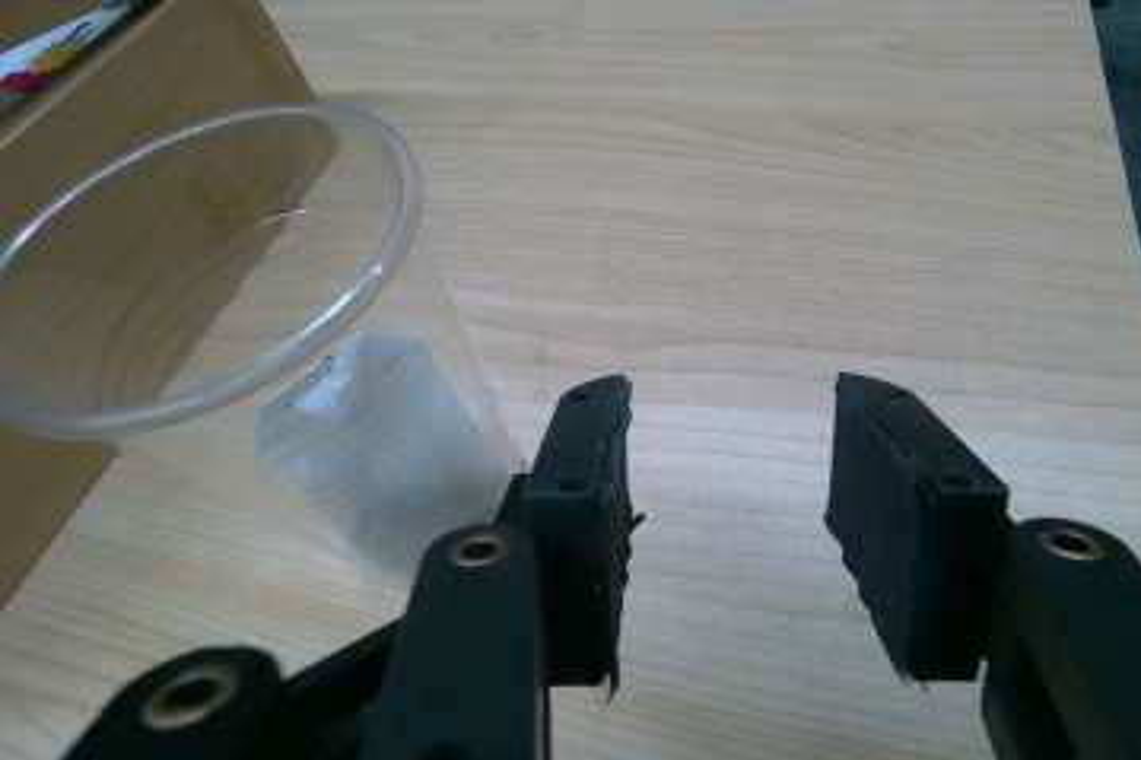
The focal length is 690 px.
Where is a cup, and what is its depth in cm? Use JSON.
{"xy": [236, 341], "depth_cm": 14.7}
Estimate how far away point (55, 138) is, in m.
0.182
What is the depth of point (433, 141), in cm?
28.1
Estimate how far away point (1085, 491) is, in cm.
16.6
